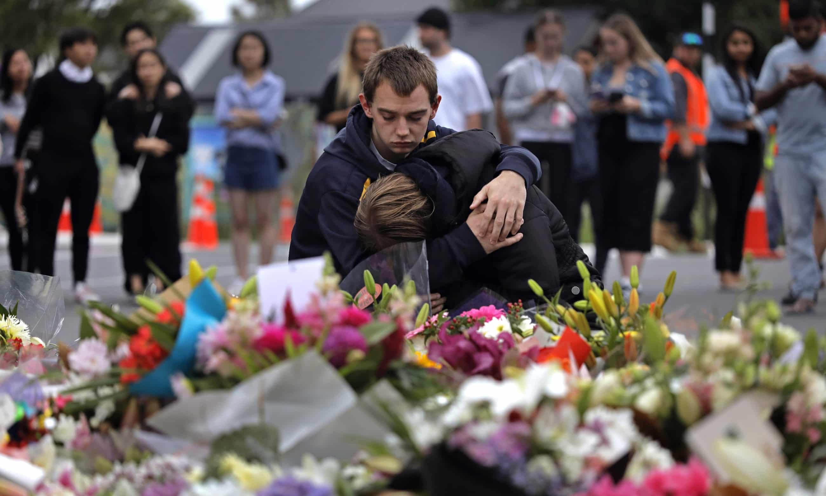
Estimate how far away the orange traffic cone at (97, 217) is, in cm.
3299.3
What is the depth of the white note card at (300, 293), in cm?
849.6
